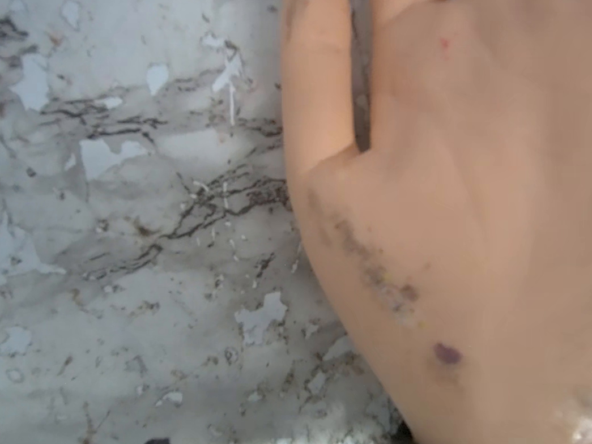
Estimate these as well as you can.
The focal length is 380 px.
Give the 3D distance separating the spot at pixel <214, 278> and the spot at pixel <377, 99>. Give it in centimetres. Around 6.2 cm, point to point.
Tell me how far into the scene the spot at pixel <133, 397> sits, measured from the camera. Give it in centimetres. I'd estimate 10.5 cm.
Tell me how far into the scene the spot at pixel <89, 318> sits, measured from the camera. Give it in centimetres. The spot at pixel <89, 318> sits about 10.2 cm away.
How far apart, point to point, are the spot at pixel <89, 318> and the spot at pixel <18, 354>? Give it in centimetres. 2.1 cm
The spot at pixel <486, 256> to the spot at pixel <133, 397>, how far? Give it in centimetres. I'd say 9.7 cm.
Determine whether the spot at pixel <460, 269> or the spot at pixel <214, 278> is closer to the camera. Closer: the spot at pixel <460, 269>
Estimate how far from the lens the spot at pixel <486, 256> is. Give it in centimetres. Roughly 7.3 cm from the viewpoint.
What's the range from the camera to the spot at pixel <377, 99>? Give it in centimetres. I'd estimate 8.6 cm.
